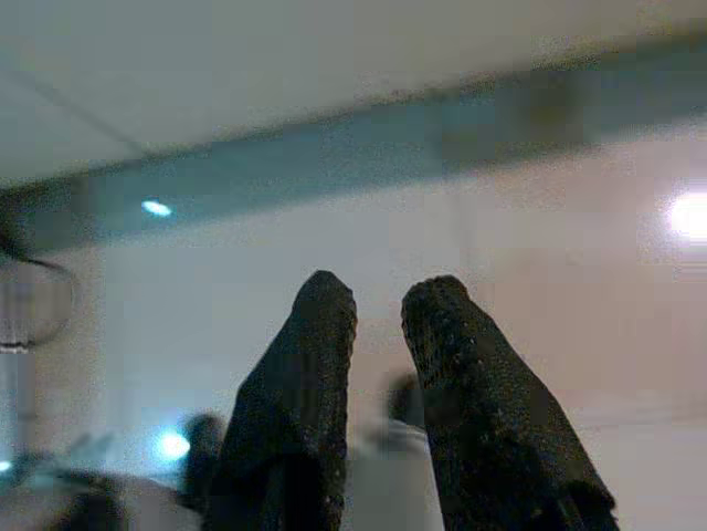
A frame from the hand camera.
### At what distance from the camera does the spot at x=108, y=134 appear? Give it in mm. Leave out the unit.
572

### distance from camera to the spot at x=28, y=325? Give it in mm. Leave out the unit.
717

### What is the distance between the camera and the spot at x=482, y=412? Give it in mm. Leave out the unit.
63

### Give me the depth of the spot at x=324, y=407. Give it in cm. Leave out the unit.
6.3

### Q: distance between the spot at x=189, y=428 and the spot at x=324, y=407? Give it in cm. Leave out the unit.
65.5

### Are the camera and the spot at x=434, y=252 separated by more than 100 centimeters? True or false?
False

